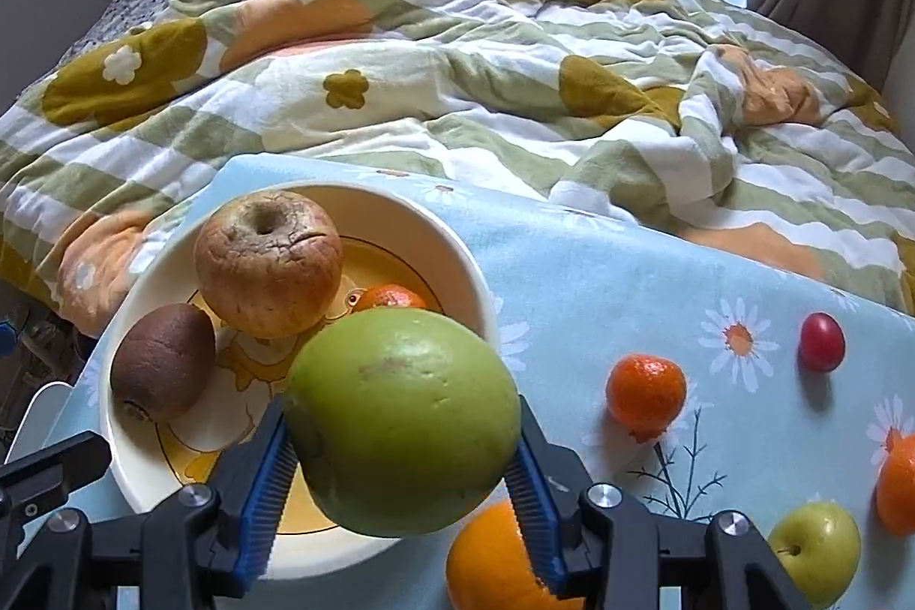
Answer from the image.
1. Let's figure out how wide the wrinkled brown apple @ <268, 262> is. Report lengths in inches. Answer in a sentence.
The physical width of the wrinkled brown apple @ <268, 262> comes out to 2.7 in.
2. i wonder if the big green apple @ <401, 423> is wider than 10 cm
No
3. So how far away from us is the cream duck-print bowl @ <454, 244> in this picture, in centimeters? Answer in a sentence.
Along the camera's viewing axis, the cream duck-print bowl @ <454, 244> is 21.2 cm out.
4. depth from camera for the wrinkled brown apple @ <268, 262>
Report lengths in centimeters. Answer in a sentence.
Looking through the camera, the wrinkled brown apple @ <268, 262> is about 18.6 cm away.
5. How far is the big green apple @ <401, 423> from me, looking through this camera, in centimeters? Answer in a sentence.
Measured from the camera, the big green apple @ <401, 423> is 8.0 cm away.
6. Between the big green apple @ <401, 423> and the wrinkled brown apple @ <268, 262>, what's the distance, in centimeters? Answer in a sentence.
The 3D distance between the big green apple @ <401, 423> and the wrinkled brown apple @ <268, 262> comes to 12.4 cm.
